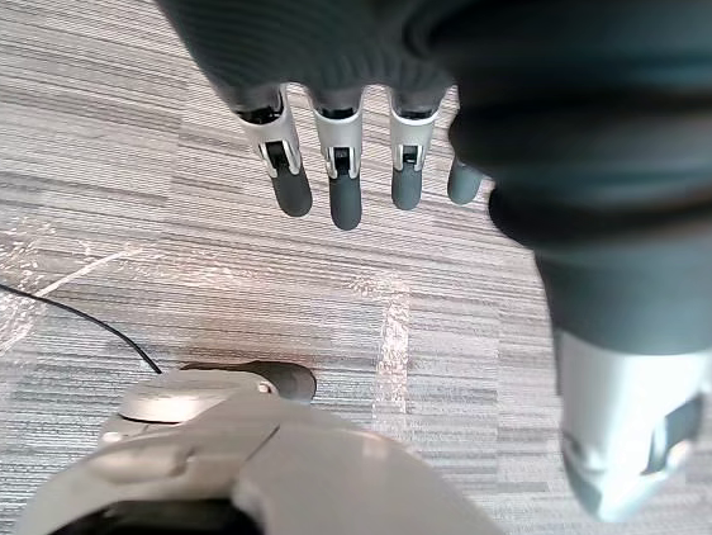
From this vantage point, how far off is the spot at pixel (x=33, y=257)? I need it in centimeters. 51.8 centimeters
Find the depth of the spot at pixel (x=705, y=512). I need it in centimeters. 69.4 centimeters
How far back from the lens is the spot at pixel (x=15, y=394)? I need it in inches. 19.7 inches
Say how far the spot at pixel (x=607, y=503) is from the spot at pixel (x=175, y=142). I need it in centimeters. 63.0 centimeters
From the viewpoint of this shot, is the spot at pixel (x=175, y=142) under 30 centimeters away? no
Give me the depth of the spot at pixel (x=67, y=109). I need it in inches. 21.6 inches
